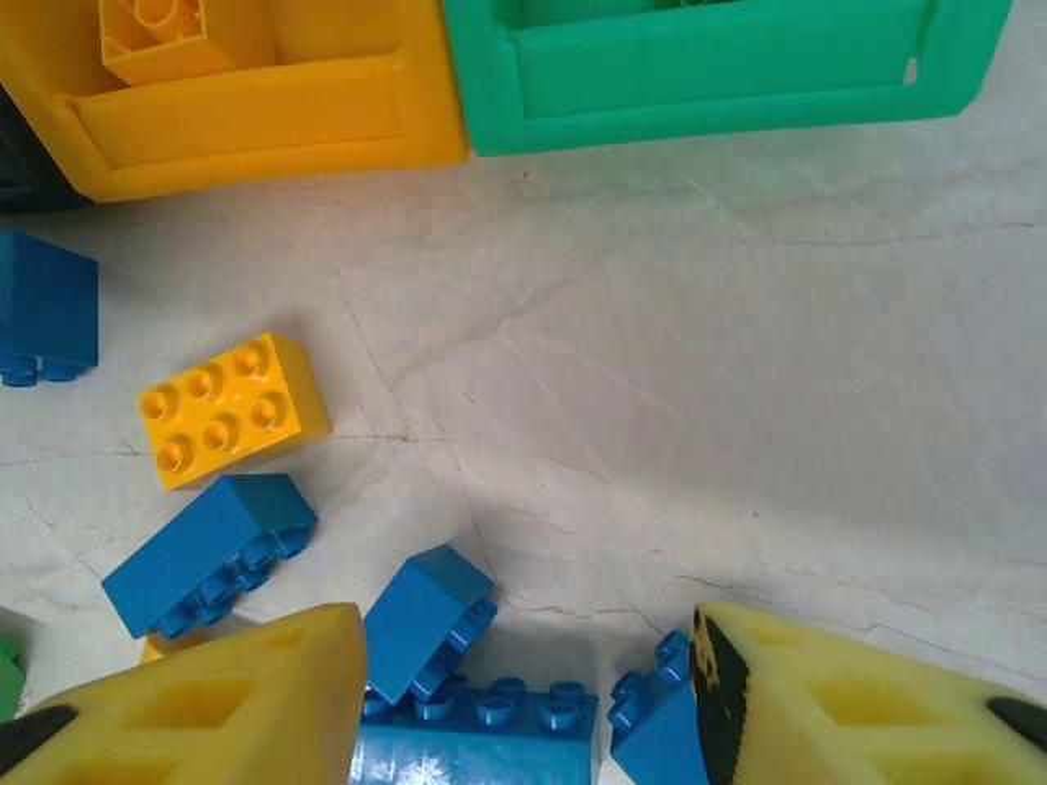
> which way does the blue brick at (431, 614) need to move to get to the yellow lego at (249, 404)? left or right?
left
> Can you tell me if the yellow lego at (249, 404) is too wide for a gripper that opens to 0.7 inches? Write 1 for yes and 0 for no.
1
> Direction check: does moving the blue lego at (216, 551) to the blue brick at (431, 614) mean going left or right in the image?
right
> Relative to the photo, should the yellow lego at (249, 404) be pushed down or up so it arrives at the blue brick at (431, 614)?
down
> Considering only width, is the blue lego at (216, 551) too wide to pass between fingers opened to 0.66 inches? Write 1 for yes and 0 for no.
1
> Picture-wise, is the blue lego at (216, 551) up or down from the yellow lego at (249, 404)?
down
